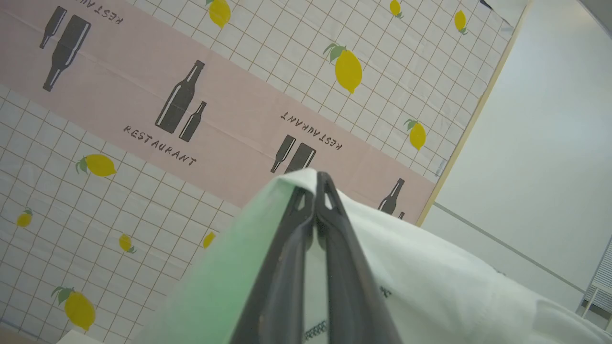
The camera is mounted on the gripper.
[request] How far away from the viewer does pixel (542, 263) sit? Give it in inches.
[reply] I'd say 34.2 in.
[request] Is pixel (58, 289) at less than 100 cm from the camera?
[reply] Yes
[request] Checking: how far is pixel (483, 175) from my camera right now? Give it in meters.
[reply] It's about 0.718 m away.
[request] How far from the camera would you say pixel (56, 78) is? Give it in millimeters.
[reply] Around 544 mm.
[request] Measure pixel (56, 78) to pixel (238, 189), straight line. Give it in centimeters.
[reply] I get 52.9 cm.
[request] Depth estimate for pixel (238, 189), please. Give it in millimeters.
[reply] Its depth is about 605 mm.
